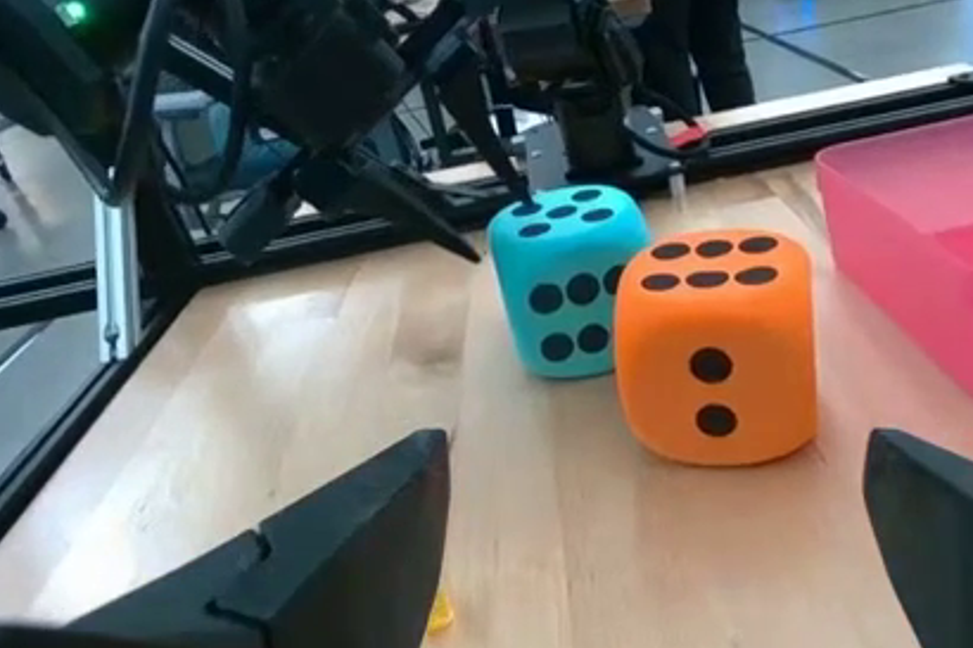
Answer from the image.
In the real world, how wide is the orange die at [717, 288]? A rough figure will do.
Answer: about 8 centimetres
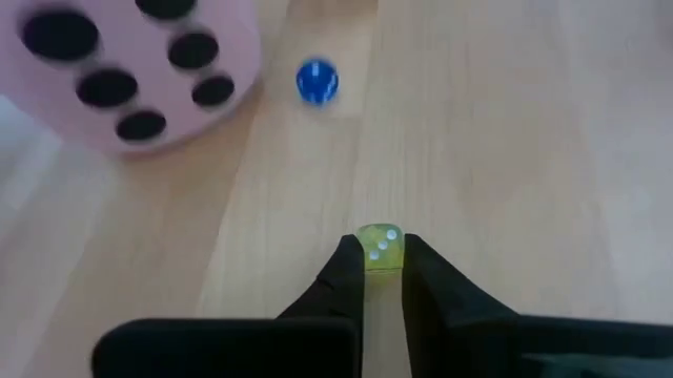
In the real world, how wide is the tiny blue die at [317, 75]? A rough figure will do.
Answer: about 2 centimetres
